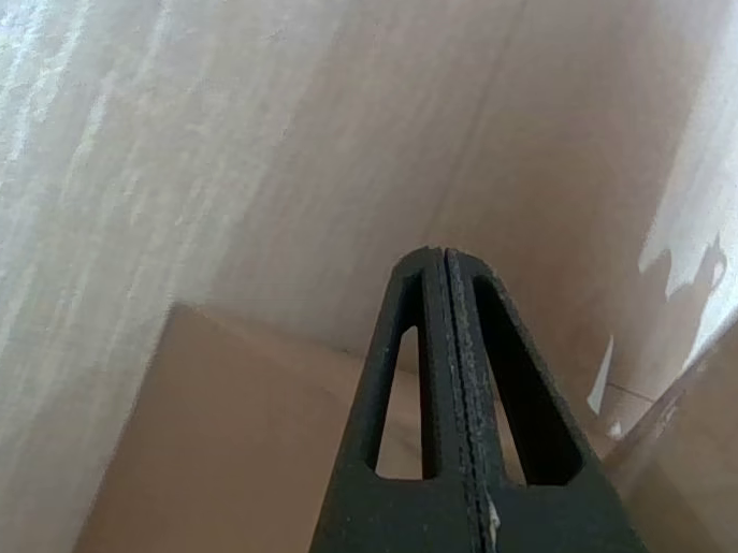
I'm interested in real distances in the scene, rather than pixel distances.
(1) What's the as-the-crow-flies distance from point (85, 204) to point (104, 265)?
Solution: 17 millimetres
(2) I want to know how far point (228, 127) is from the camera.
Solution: 195 millimetres
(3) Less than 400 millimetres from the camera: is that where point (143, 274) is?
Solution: yes
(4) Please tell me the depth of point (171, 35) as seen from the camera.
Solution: 179 millimetres
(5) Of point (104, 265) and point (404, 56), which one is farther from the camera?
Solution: point (404, 56)
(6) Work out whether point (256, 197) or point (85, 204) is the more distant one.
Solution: point (256, 197)
